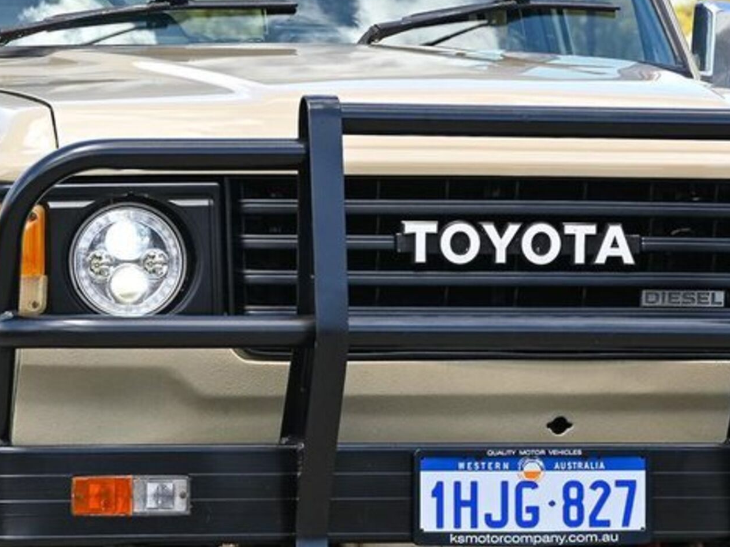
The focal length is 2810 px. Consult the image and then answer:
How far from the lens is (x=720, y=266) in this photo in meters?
5.19

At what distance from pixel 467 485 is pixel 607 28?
1853 millimetres

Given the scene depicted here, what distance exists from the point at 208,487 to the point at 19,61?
1495 millimetres

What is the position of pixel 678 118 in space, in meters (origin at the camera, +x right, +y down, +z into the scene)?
(0.56, -0.28, 5.07)

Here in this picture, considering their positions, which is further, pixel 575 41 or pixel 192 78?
pixel 575 41

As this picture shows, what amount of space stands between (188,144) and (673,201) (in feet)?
3.10

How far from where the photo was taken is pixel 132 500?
487 centimetres

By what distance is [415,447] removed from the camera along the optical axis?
16.4 ft

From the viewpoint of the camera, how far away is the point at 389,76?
18.1 ft

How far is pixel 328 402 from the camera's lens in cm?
486

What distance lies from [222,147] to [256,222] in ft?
0.60

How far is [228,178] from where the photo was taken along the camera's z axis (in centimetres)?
497

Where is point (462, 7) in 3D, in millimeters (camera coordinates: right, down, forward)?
(220, -603, 6382)

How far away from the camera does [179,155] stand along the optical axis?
4.83 metres

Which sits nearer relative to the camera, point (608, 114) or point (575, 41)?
point (608, 114)

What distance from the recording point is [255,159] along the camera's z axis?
4.90 metres

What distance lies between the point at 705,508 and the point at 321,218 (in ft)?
2.95

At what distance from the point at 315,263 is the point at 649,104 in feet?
2.73

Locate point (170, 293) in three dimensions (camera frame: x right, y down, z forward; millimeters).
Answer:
(-340, 34, 4911)

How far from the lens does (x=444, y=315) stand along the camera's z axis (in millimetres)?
4997
